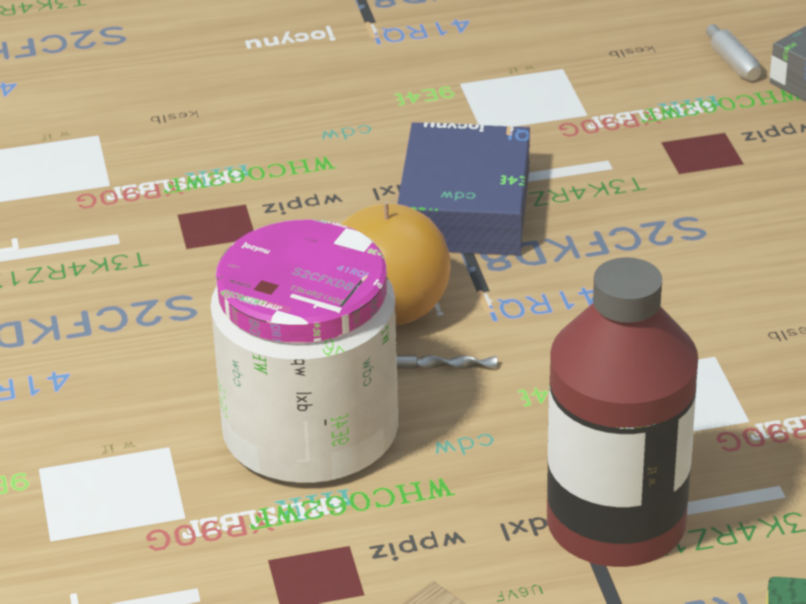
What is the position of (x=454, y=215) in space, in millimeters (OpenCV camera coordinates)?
(28, -47, 1263)

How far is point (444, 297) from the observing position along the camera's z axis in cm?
124.8

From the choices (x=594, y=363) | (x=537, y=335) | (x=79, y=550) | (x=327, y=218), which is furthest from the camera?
(x=327, y=218)

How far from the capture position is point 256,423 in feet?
3.65

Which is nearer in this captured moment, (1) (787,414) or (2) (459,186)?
(1) (787,414)

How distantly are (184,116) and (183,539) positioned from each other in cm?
36.2

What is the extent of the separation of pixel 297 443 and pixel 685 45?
1.502ft

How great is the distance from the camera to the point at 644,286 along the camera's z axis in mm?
1018

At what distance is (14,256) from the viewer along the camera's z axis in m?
1.28

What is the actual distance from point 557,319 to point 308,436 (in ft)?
0.60

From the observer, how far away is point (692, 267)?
1265 mm

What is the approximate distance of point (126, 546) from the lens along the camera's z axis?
1.10 m

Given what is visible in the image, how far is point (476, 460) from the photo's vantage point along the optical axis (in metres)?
1.15

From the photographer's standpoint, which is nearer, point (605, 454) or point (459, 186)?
point (605, 454)

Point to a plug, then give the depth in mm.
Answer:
[733, 53], 1409 mm

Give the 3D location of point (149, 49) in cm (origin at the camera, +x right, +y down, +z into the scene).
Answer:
(-15.7, -15.7, 145.1)

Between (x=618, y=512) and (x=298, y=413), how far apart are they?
0.16 metres

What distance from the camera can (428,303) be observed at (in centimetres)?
120.9
